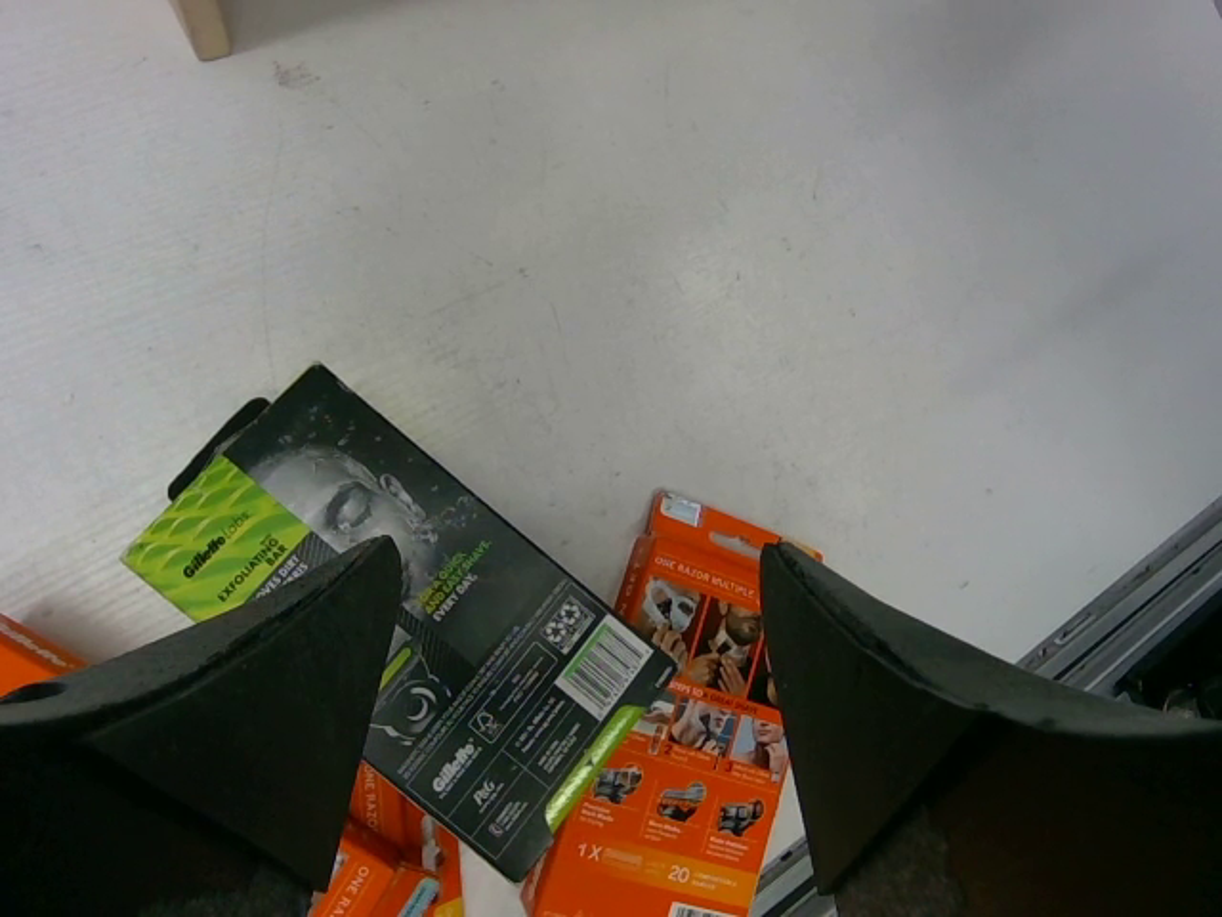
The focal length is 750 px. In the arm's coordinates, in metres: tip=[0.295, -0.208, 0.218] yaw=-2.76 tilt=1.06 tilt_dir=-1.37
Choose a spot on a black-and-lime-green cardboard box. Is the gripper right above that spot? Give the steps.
Black-and-lime-green cardboard box: pixel (516, 679)
Spot straight below the gripper: (486, 562)
Error right in the image: about 0.011 m
Error up in the image: about -0.041 m
Image right, in the arm's axes = (cos(yaw), sin(yaw)) = (cos(-2.76), sin(-2.76)) = (-0.928, -0.372)
Image up, in the arm's axes = (-sin(yaw), cos(yaw)) = (0.372, -0.928)
Move = error right * image right + error up * image up = 0.011 * (-0.928, -0.372) + (-0.041) * (0.372, -0.928) = (-0.025, 0.034) m
Target = tip + move = (0.295, -0.208) + (-0.025, 0.034) = (0.270, -0.174) m
Distance to move = sqrt((-0.025)^2 + 0.034^2) = 0.042 m
Lined up (within 0.02 m)? 0.042 >= 0.02, so no
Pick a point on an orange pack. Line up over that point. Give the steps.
Orange pack: pixel (669, 831)
Spot straight below the gripper: (486, 562)
Error right in the image: about 0.091 m
Error up in the image: about -0.117 m
Image right, in the arm's axes = (cos(yaw), sin(yaw)) = (cos(-2.76), sin(-2.76)) = (-0.928, -0.372)
Image up, in the arm's axes = (-sin(yaw), cos(yaw)) = (0.372, -0.928)
Move = error right * image right + error up * image up = 0.091 * (-0.928, -0.372) + (-0.117) * (0.372, -0.928) = (-0.128, 0.075) m
Target = tip + move = (0.295, -0.208) + (-0.128, 0.075) = (0.167, -0.133) m
Distance to move = sqrt((-0.128)^2 + 0.075^2) = 0.148 m
Lined up already (within 0.02 m)? 0.148 >= 0.02, so no
